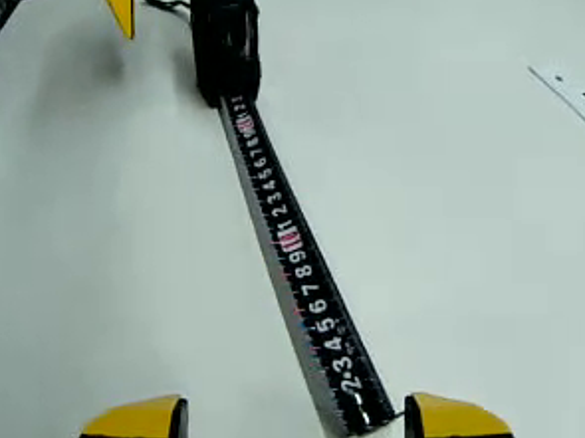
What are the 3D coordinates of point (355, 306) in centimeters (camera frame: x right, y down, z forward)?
(3.1, 4.3, 20.2)

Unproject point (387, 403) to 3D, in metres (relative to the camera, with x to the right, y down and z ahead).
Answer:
(0.039, 0.077, 0.159)

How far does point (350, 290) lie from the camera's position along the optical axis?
0.208 m

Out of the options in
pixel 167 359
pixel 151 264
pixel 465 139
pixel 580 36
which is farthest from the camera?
pixel 580 36

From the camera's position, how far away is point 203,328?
0.193m

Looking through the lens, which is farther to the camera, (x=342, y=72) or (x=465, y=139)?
(x=342, y=72)

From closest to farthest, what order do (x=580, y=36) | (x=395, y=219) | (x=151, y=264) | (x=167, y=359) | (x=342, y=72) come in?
(x=167, y=359)
(x=151, y=264)
(x=395, y=219)
(x=342, y=72)
(x=580, y=36)

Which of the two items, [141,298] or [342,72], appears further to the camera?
[342,72]

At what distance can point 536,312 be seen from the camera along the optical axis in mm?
199

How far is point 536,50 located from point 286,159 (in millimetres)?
359

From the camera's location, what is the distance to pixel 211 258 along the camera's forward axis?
21.8cm

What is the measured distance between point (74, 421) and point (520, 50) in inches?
20.33

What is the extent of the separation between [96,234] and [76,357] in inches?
2.96

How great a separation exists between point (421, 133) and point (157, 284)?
0.673ft

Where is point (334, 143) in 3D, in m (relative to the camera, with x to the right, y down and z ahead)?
(0.028, -0.051, 0.277)

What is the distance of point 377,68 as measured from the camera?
344 millimetres

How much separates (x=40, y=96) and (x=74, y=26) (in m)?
0.153

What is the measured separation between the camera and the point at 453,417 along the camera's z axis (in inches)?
3.58

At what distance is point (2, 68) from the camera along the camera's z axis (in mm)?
356

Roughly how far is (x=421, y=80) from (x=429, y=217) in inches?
6.12

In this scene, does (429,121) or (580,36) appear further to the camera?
(580,36)

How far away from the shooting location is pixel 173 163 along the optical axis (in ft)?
0.861

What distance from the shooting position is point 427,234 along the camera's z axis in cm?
23.1
